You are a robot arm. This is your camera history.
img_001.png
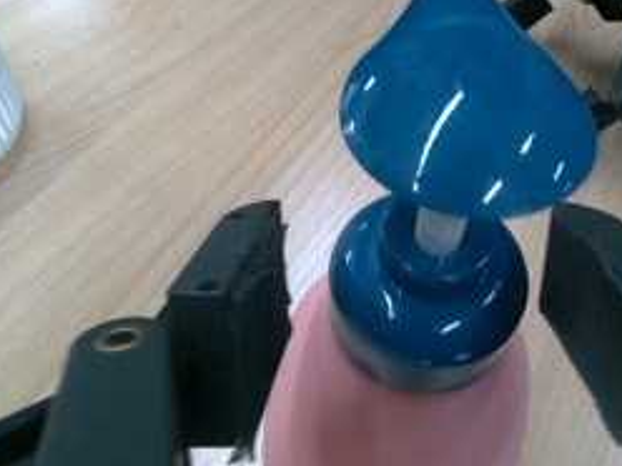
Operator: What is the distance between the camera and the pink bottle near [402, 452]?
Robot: 4.6 inches
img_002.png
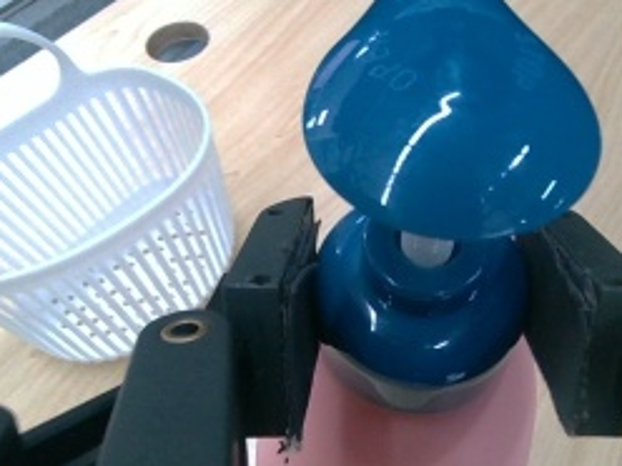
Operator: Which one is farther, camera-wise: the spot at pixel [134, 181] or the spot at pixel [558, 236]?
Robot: the spot at pixel [134, 181]
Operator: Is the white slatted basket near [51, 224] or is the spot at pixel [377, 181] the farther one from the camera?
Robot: the white slatted basket near [51, 224]
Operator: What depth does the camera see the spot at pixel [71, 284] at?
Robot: 9.2 inches
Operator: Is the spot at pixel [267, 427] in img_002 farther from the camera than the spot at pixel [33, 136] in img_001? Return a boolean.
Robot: false
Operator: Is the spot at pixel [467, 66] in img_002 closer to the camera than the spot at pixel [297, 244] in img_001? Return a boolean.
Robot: true
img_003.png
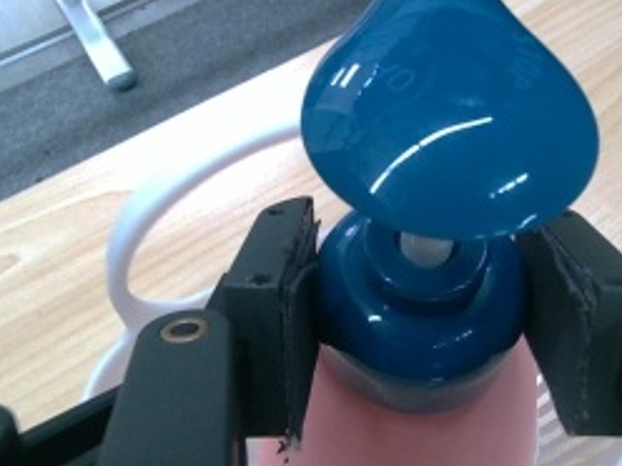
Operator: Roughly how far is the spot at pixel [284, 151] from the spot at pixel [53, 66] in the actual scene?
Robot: 51.9 inches
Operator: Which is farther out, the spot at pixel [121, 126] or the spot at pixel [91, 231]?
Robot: the spot at pixel [121, 126]
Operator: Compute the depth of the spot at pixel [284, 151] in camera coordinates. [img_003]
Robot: 12.0 inches
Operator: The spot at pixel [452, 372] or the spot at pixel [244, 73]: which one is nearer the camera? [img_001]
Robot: the spot at pixel [452, 372]
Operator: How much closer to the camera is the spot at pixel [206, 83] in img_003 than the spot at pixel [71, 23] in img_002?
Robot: 9.9 inches
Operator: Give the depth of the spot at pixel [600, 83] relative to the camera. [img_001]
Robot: 12.6 inches
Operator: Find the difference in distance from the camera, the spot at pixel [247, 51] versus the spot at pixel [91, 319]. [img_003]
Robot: 43.2 inches
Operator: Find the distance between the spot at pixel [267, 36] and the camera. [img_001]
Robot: 13.9 inches
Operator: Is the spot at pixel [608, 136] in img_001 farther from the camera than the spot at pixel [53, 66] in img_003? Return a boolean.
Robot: false
